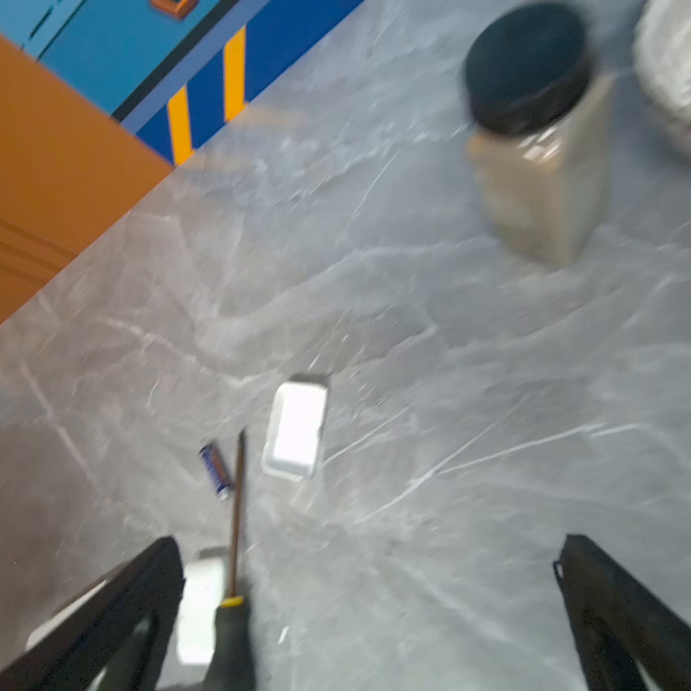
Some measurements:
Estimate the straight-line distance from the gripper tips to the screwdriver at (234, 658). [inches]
about 7.6 in

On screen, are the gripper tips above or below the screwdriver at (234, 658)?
above

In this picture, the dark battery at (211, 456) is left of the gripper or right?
left

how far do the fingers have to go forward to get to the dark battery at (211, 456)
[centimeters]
about 15.6 cm

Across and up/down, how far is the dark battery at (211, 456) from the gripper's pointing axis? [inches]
4.4 in to the left, then 4.5 in down

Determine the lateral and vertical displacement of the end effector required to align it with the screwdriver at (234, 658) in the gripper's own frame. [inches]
3.0 in to the left, then 6.6 in down

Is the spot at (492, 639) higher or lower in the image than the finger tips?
lower

